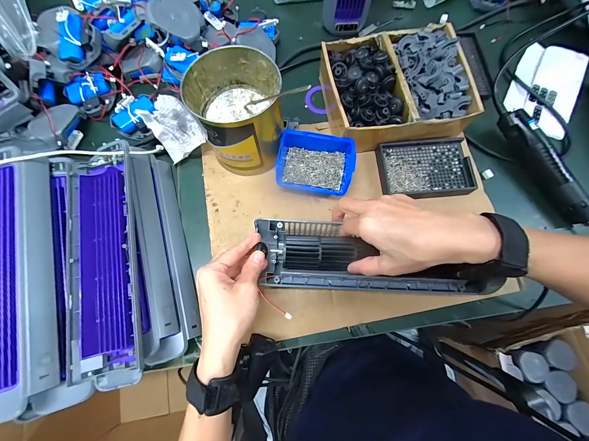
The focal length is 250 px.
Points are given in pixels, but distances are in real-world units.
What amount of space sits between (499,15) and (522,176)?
1.169ft

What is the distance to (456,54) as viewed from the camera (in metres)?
0.374

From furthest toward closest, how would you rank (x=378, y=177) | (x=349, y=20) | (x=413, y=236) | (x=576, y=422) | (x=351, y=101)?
(x=576, y=422) > (x=349, y=20) > (x=378, y=177) > (x=351, y=101) > (x=413, y=236)

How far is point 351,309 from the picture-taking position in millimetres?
351

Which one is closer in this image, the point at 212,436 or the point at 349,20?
the point at 212,436

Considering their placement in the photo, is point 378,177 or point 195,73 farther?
point 378,177

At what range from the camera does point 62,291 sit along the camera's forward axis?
290 millimetres

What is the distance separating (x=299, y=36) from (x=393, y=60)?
21.4 cm

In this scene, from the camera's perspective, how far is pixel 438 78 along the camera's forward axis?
0.367m

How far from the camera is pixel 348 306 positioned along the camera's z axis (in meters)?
0.352

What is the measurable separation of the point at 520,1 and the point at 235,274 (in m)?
0.756

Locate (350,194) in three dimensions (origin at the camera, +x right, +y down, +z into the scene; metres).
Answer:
(0.089, -0.042, 0.397)

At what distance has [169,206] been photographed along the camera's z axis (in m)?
0.377

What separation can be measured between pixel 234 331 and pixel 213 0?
1.723 ft

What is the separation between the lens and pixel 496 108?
0.409 m

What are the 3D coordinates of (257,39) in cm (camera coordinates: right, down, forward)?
(-6.3, -31.2, 43.1)

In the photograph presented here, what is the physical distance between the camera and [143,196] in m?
0.349

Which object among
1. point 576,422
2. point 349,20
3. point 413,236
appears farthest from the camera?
point 576,422

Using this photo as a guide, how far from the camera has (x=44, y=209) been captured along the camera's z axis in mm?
305

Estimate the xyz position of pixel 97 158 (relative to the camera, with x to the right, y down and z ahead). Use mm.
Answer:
(-274, -87, 346)

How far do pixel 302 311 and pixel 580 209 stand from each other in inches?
17.11

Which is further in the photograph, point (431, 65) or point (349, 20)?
point (349, 20)

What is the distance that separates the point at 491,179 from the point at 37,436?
1.159 meters
